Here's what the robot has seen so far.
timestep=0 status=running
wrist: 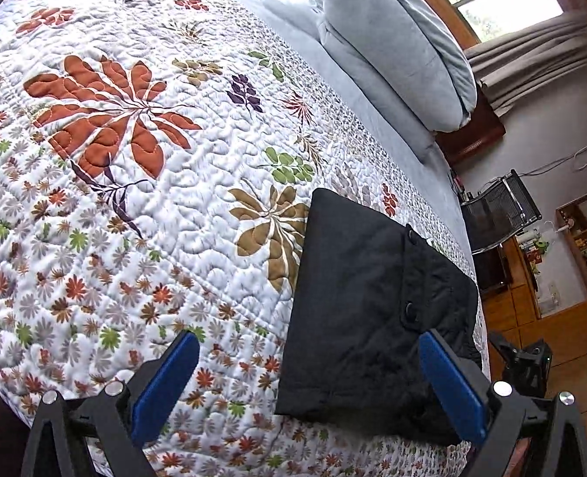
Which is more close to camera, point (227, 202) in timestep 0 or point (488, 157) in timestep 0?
Looking at point (227, 202) in timestep 0 and point (488, 157) in timestep 0, what sits nearer the lens is point (227, 202) in timestep 0.
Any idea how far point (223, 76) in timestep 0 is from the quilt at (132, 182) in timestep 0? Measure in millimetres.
The straight-line distance between point (223, 76) in timestep 0 and the quilt at (132, 182) in timestep 0 is 225 millimeters.
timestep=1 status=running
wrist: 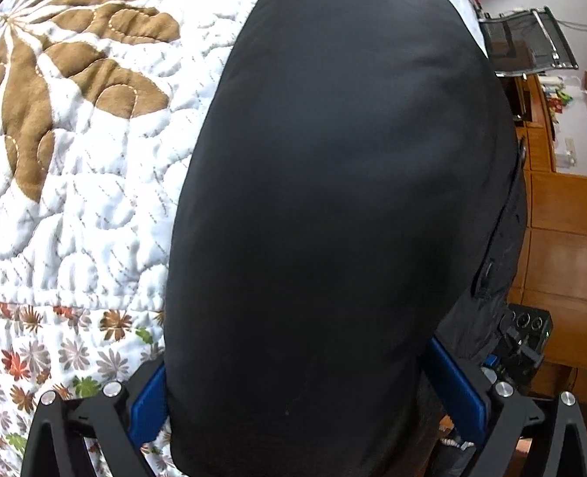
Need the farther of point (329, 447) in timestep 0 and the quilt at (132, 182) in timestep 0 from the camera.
Comparing how far point (329, 447) in timestep 0 and the quilt at (132, 182) in timestep 0 are from the camera, the farther is point (329, 447) in timestep 0.
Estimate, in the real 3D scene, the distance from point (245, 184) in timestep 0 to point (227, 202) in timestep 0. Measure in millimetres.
Straight-line distance, point (245, 184) in timestep 0 to point (227, 202) in timestep 0: 36 millimeters.
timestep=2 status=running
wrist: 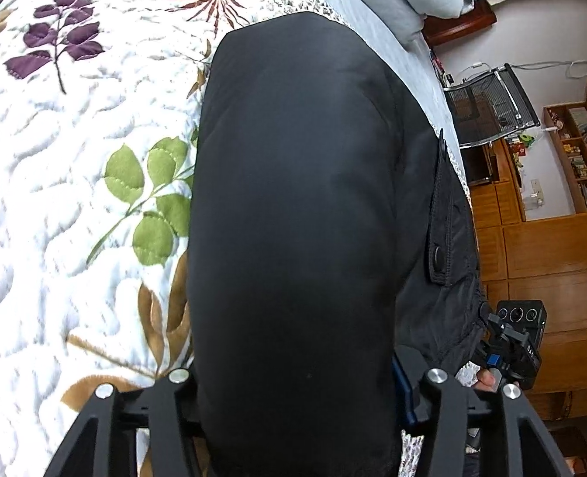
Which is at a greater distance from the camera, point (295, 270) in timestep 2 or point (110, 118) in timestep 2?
Between point (295, 270) in timestep 2 and point (110, 118) in timestep 2, the greater distance from the camera belongs to point (110, 118) in timestep 2.
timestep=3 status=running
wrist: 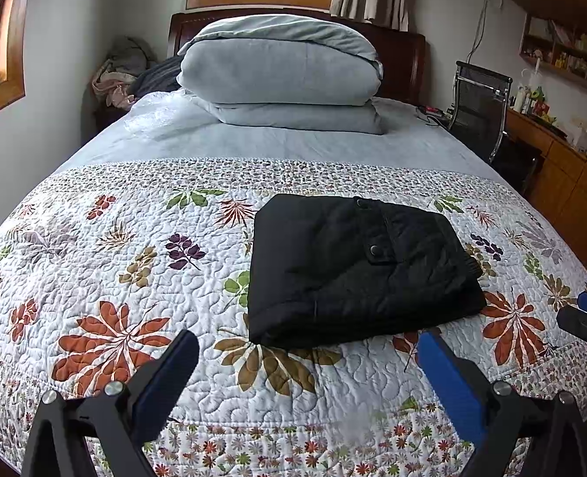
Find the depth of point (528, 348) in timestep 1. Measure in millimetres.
The depth of point (528, 348) in timestep 1 is 231 millimeters.
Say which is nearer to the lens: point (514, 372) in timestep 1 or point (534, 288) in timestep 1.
Depth-wise, of point (514, 372) in timestep 1 and point (534, 288) in timestep 1, the nearer is point (514, 372) in timestep 1.
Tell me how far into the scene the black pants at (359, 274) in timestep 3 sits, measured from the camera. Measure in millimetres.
Looking through the camera, the black pants at (359, 274) in timestep 3 is about 317 millimeters away.
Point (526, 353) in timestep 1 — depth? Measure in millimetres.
As far as I can tell, point (526, 353) in timestep 1 is 230 millimeters from the camera.
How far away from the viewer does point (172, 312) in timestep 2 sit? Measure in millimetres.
Measured from the camera, point (172, 312) in timestep 2 is 106 millimeters away.
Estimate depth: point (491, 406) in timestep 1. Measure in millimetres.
Along the camera's viewing axis, point (491, 406) in timestep 1 is 57 millimeters out.
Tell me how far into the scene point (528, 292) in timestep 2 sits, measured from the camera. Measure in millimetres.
Point (528, 292) in timestep 2 lies at roughly 1251 millimeters from the camera.
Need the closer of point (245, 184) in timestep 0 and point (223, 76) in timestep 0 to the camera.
Comparing point (245, 184) in timestep 0 and point (223, 76) in timestep 0, the smaller distance from the camera belongs to point (245, 184) in timestep 0.
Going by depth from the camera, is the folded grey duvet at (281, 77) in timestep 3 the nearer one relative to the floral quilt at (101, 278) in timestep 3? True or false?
false
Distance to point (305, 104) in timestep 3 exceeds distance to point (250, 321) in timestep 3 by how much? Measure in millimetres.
Point (305, 104) in timestep 3 sits deeper in the scene than point (250, 321) in timestep 3, by 612 millimeters.
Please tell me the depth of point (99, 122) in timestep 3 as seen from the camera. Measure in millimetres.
Point (99, 122) in timestep 3 is at a depth of 1407 millimeters.
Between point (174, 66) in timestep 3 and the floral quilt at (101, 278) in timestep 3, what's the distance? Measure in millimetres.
The distance separating point (174, 66) in timestep 3 and the floral quilt at (101, 278) in timestep 3 is roughly 1570 millimeters.
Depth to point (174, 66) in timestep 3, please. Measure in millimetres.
The depth of point (174, 66) in timestep 3 is 1320 millimeters.
